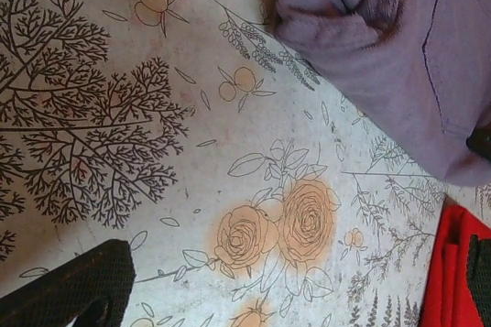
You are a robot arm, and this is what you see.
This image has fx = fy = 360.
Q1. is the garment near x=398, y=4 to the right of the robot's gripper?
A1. yes

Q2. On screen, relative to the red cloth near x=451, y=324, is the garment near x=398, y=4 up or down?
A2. up

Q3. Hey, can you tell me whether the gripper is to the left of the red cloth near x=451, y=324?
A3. yes

